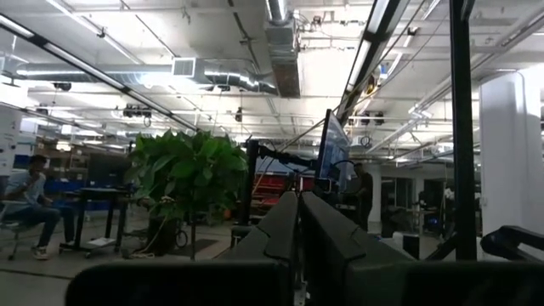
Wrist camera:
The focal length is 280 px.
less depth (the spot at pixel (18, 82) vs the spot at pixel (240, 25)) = spot at pixel (240, 25)
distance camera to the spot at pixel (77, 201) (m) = 4.2
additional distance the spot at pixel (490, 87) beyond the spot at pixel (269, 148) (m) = 2.2
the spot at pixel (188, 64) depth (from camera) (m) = 3.7
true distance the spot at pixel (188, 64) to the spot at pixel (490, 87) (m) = 4.0
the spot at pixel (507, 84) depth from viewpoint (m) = 3.4
